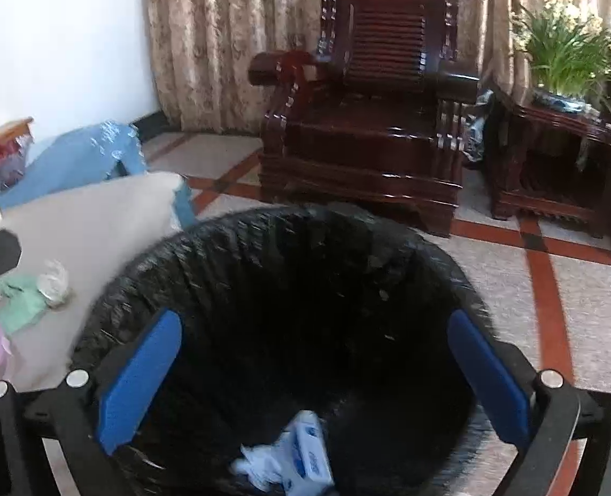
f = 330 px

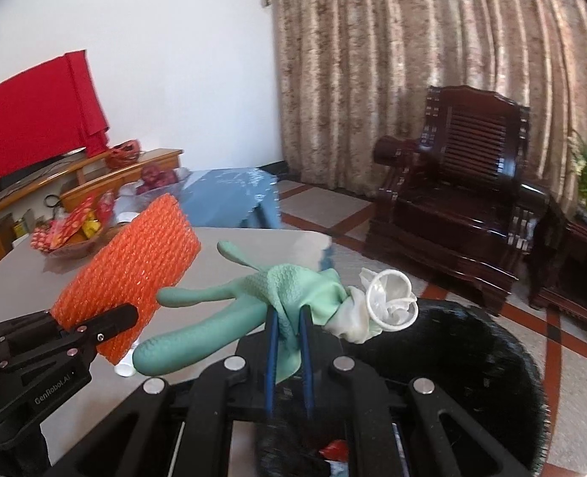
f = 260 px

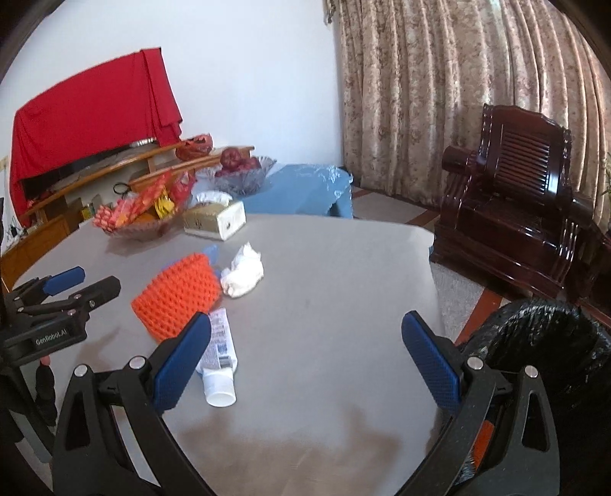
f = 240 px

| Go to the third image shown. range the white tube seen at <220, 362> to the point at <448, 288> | 108 centimetres |
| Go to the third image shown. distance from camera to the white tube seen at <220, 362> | 20 centimetres |
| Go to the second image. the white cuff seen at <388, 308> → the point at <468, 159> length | 159 centimetres |
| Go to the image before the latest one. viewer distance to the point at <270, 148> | 257 centimetres |
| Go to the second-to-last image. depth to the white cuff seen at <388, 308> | 12 centimetres |
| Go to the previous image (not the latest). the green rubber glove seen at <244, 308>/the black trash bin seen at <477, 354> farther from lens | the black trash bin |
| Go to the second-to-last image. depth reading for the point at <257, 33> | 192 centimetres |
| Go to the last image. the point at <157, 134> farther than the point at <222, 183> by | 43 centimetres |
